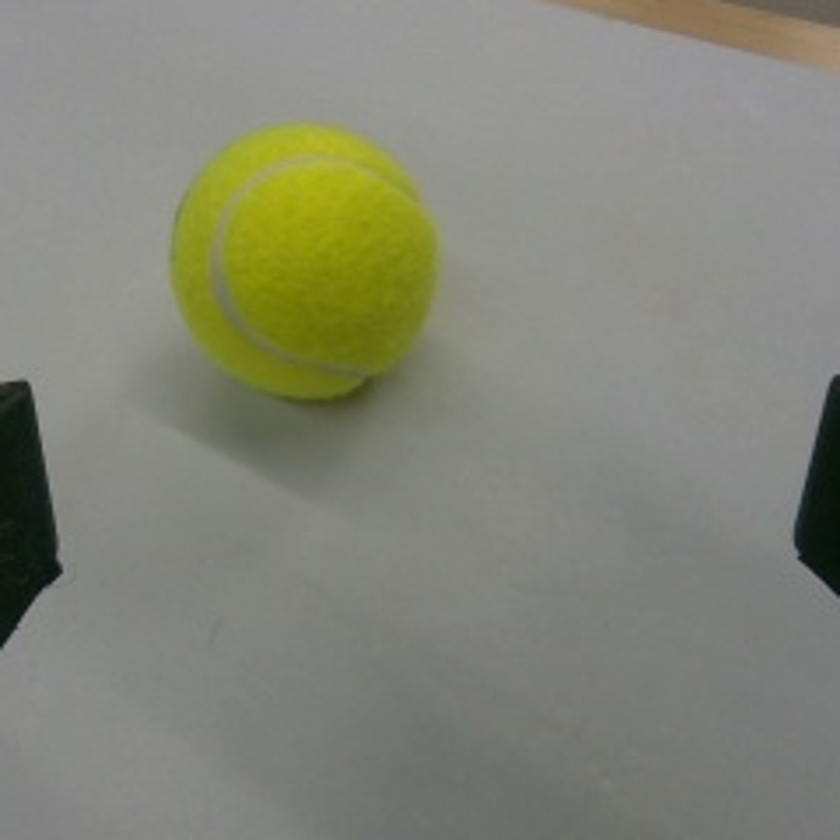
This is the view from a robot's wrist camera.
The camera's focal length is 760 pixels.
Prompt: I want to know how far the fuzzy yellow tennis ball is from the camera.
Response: I'd estimate 0.158 m.

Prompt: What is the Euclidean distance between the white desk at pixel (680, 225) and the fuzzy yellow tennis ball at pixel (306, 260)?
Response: It comes to 0.151 m.

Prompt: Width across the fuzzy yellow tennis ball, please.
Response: Just about 0.061 m.

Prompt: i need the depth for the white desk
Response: Roughly 0.250 m.

